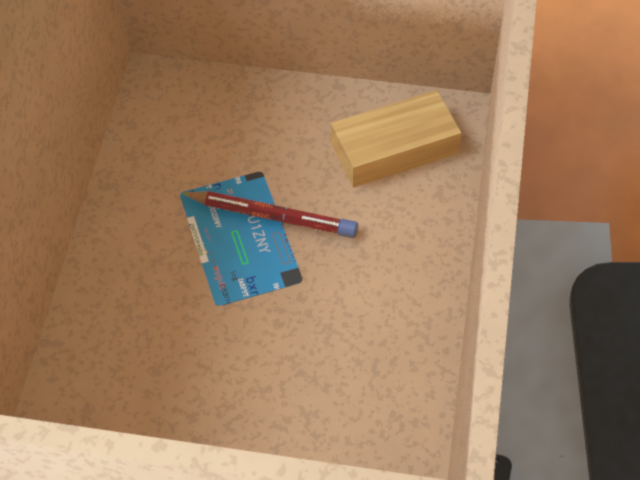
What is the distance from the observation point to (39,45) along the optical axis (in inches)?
25.74

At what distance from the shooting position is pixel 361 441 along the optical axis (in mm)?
678

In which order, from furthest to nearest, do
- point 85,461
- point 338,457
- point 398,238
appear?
1. point 398,238
2. point 338,457
3. point 85,461

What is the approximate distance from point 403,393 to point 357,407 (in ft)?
0.089

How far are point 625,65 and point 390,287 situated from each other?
0.237 metres

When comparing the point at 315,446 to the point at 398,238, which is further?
the point at 398,238

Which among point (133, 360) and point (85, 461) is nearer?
point (85, 461)

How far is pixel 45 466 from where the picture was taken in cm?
46.2

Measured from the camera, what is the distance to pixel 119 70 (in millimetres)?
811

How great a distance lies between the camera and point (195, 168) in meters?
0.781

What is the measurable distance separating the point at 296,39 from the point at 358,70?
0.047 meters

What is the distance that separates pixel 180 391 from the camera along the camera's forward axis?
696mm

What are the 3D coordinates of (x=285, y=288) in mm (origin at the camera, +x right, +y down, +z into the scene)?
(-20, 29, 732)

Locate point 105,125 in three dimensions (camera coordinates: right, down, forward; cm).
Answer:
(-13.7, -7.3, 79.5)

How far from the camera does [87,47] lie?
73.7 cm

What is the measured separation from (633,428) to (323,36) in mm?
309

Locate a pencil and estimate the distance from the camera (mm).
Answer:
(276, 213), 750 mm

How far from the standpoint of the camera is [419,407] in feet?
2.261
